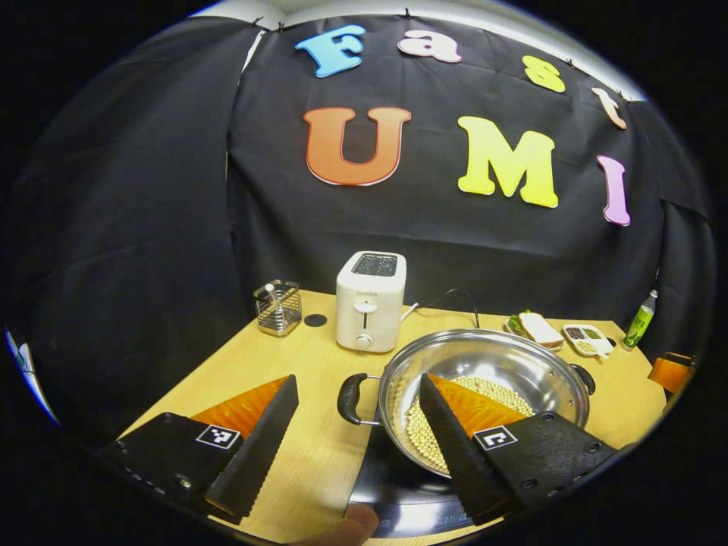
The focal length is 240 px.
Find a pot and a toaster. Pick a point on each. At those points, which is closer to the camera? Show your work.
Pot: pixel (494, 355), depth ≈ 29.9 cm
Toaster: pixel (372, 271), depth ≈ 44.1 cm
Comparison: 29.9 < 44.1
Closer: pot
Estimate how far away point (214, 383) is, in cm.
29.8
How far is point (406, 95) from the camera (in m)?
0.51
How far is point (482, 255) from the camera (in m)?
0.67
